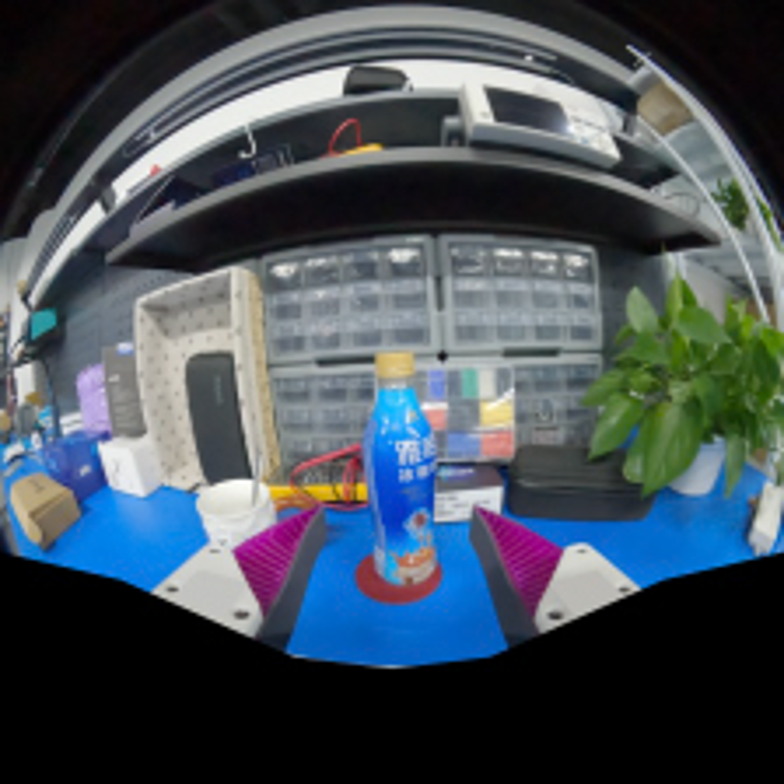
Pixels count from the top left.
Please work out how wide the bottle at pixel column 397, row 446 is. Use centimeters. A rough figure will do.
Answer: Side to side, the width of the bottle at pixel column 397, row 446 is about 5 cm.
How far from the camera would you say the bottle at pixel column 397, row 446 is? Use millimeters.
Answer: From where the picture was taken, the bottle at pixel column 397, row 446 is about 223 mm away.
